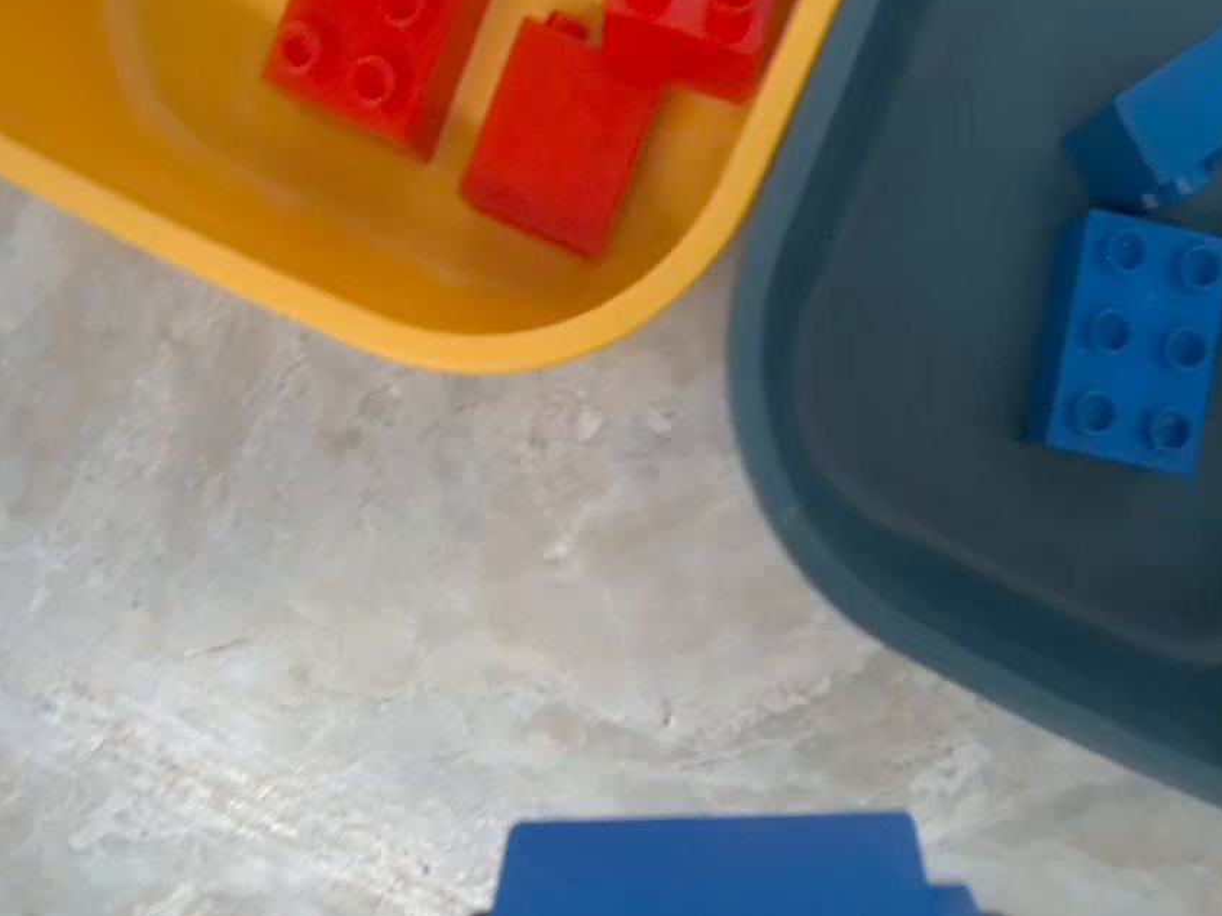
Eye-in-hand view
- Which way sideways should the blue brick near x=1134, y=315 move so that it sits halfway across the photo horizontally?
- left
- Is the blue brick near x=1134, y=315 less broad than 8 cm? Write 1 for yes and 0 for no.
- 1
